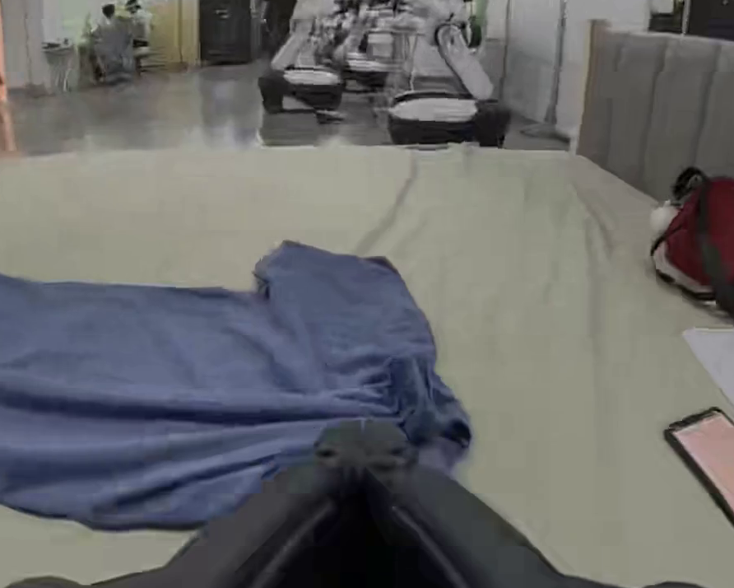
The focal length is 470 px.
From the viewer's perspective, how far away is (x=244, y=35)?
22.851 feet

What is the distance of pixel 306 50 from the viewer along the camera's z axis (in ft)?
11.923

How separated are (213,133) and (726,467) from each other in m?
3.558

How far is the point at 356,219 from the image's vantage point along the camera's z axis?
732 mm

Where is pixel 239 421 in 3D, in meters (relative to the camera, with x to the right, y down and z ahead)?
(-0.101, 0.103, 0.358)

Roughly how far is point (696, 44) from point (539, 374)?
0.742 metres

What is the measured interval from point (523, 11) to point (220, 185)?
3.642 meters

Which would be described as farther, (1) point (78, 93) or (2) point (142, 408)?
(1) point (78, 93)

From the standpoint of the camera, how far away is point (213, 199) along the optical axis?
0.797m

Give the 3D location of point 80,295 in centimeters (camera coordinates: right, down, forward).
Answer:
(-34.9, 1.1, 50.3)

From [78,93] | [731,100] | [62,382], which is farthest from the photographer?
[78,93]

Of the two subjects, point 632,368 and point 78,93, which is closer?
point 632,368

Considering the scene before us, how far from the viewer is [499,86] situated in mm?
4022

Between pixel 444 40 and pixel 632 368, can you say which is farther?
pixel 444 40

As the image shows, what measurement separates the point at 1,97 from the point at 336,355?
809.5cm

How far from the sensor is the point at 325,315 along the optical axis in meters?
0.483

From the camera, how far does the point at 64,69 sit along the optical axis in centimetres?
543.9

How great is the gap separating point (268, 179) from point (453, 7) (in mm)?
1872

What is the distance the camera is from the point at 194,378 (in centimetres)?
39.9

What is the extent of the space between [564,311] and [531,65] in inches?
141.66

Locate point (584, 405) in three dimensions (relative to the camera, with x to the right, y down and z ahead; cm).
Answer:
(19.8, 10.7, 39.4)

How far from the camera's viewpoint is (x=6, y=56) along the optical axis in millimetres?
5048

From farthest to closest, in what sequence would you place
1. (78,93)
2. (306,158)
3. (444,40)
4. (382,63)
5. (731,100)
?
(78,93) > (382,63) > (444,40) > (306,158) > (731,100)
